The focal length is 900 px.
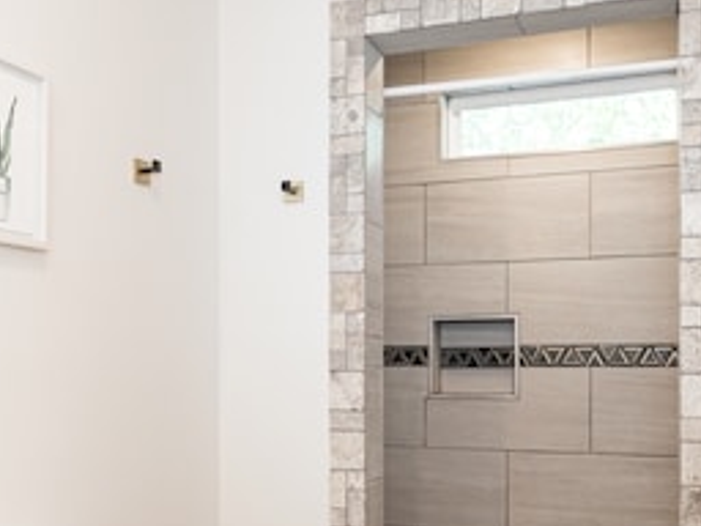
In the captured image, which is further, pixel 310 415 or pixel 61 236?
pixel 310 415

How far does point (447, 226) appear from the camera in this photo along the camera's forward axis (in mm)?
3549

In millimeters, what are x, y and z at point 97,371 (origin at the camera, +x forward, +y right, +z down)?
(2150, -606, 263)

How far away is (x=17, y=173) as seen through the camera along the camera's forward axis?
192 centimetres

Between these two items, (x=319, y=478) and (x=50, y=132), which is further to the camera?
(x=319, y=478)

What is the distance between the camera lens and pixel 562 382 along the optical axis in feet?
10.9

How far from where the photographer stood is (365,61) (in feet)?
8.59

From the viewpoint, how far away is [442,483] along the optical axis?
11.4ft

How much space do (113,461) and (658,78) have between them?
229cm

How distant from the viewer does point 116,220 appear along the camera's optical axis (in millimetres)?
2251

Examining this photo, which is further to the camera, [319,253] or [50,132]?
[319,253]

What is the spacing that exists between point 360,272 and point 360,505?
650mm

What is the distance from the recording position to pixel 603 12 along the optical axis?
242 cm

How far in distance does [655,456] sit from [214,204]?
178 cm

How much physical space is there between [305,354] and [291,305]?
149mm

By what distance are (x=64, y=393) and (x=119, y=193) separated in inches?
20.7

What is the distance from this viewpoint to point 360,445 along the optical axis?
247cm

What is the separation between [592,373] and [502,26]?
4.53ft

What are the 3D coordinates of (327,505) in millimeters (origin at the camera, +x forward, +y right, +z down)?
(2500, -66, 690)

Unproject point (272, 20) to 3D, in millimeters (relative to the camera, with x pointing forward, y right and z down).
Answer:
(2730, -227, -695)

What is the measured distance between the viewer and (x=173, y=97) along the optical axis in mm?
2529
